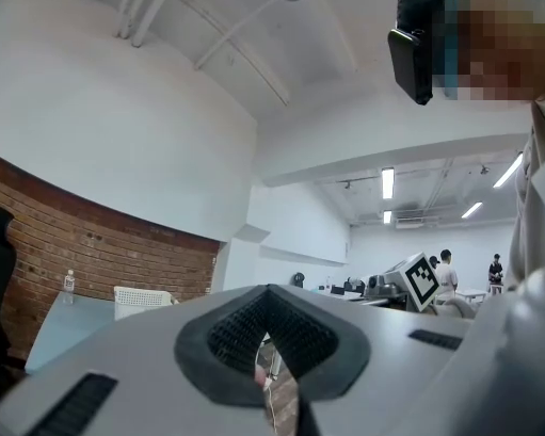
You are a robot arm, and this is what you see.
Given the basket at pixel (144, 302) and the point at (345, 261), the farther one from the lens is the point at (345, 261).
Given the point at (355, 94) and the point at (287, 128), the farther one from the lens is the point at (287, 128).
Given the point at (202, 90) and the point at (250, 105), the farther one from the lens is the point at (250, 105).
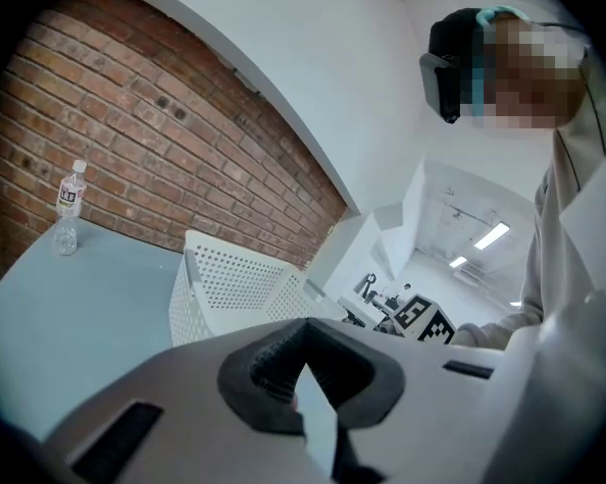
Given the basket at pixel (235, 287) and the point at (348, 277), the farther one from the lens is the point at (348, 277).
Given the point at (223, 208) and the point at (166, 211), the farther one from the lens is the point at (223, 208).
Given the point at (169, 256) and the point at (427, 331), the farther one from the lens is the point at (169, 256).
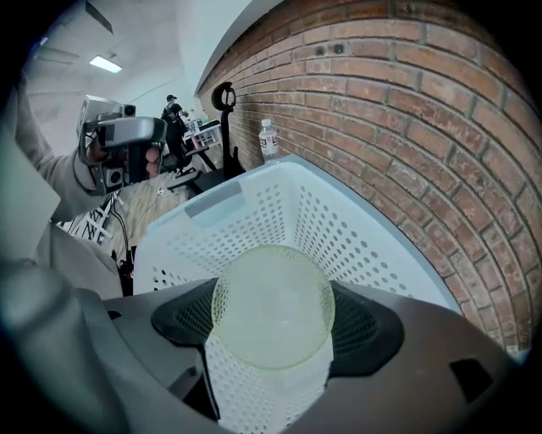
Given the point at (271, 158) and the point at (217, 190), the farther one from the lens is the point at (271, 158).
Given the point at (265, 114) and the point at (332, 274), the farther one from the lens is the point at (265, 114).
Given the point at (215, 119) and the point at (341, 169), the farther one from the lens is the point at (215, 119).
